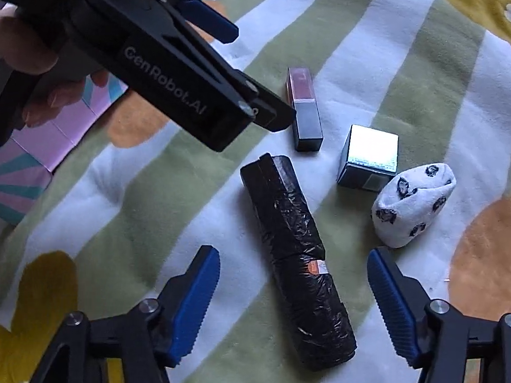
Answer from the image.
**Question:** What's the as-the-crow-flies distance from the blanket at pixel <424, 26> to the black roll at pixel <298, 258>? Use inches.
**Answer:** 10.8 inches

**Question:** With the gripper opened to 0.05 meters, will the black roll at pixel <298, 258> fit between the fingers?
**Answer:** yes

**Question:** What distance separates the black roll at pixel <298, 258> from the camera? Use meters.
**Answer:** 0.164 meters

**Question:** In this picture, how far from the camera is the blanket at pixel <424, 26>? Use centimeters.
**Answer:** 24.0 centimeters

